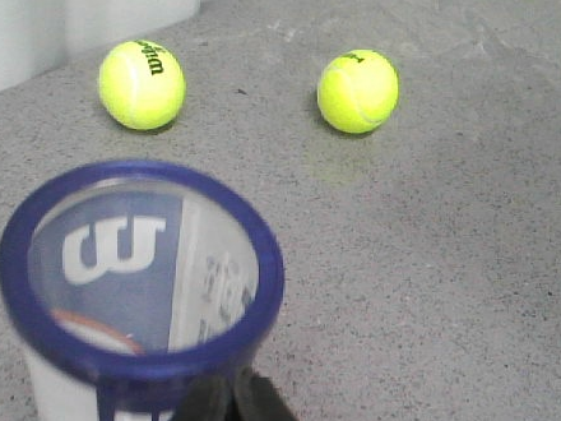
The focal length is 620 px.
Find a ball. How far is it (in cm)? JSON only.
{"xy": [357, 93], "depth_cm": 50.1}
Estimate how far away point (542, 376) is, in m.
0.419
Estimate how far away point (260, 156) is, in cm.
51.2
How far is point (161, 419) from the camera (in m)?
0.167
